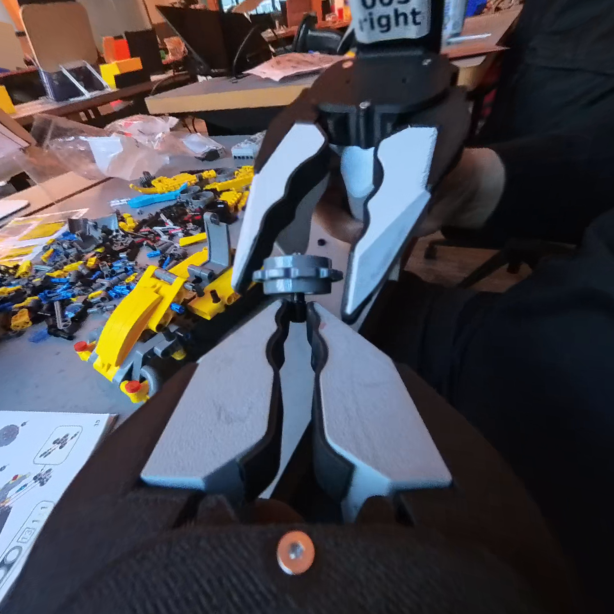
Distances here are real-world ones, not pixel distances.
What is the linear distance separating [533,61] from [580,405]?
1.03 m

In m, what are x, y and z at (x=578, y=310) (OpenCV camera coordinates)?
(0.139, 0.003, 0.165)

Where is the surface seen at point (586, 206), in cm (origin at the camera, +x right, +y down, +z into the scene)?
(23.1, -8.0, 27.6)

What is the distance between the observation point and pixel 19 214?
0.53m

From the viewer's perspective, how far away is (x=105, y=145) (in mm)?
474

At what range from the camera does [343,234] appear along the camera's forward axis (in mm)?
222

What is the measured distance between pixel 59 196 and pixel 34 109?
1517mm

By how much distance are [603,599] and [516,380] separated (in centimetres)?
9.7

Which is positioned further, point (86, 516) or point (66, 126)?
point (66, 126)

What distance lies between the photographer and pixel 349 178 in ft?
0.66

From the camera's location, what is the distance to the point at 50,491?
0.15 m

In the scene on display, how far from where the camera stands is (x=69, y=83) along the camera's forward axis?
1.70 m

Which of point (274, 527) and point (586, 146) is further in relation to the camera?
point (586, 146)

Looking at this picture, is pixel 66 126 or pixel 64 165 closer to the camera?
pixel 66 126

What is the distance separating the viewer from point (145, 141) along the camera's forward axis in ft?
2.02

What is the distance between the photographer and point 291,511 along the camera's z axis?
5.61 inches

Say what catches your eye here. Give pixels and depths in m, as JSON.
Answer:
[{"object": "grey table", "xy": [25, 372], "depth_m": 0.227}, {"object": "grey sprocket wheel", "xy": [297, 275], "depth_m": 0.125}]

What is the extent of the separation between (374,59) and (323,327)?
0.547ft
